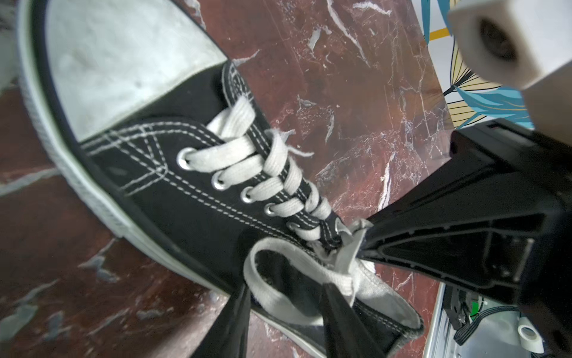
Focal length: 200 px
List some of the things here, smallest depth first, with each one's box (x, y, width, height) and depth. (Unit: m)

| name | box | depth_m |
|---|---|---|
| black canvas sneaker | [18, 0, 405, 356] | 0.075 |
| leaf patterned fabric | [412, 0, 120, 128] | 0.474 |

